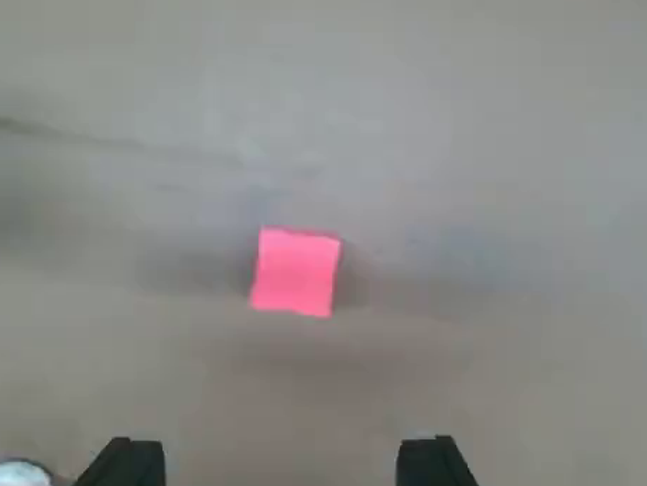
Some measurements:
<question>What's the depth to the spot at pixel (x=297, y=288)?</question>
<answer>41.0cm.</answer>
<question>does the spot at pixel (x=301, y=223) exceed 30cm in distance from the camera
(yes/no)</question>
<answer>Yes.</answer>
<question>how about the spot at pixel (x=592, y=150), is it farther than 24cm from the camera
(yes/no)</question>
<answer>Yes.</answer>
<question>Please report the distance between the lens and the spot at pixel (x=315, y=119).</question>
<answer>52.2cm.</answer>
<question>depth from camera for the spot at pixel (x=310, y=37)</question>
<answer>51.6cm.</answer>
